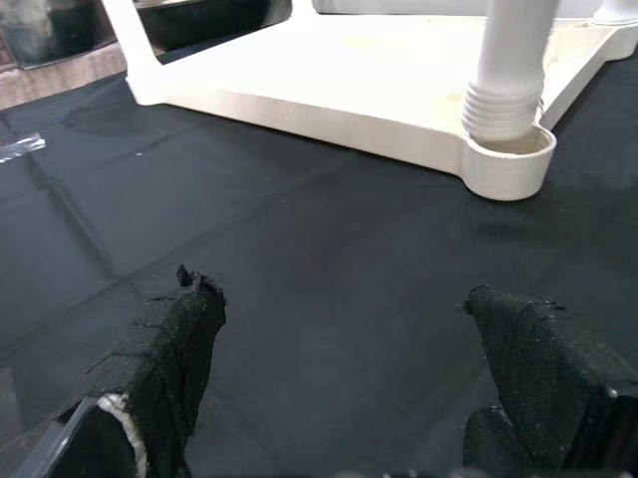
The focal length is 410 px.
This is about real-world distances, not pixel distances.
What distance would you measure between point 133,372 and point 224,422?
0.128m

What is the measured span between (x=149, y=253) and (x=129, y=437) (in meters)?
0.239

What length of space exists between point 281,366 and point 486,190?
0.598 feet

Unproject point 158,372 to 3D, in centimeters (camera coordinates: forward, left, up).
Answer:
(6.8, 2.8, -2.2)

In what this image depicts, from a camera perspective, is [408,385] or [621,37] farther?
[621,37]

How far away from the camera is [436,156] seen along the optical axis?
31.6 cm

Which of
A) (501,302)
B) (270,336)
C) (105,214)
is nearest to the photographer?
(501,302)

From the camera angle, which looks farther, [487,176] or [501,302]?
[487,176]

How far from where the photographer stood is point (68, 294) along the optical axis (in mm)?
259

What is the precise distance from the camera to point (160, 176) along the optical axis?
37.1 cm

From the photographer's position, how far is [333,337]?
0.673ft

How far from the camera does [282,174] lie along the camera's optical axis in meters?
0.346

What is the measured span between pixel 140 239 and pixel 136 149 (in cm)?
17.5

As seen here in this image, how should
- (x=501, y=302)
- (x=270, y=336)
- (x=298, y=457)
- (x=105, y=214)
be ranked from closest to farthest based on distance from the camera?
(x=501, y=302) < (x=298, y=457) < (x=270, y=336) < (x=105, y=214)

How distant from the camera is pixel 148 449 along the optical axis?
6.7cm

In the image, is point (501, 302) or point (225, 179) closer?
point (501, 302)

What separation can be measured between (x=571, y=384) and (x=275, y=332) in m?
0.162

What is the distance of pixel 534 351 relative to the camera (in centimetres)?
7.8

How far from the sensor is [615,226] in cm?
24.1

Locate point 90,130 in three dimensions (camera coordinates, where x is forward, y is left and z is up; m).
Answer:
(0.492, 0.283, 0.136)

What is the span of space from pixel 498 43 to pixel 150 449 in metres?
0.270

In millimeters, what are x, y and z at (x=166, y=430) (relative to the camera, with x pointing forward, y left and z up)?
(73, 28, -34)

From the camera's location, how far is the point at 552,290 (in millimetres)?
210
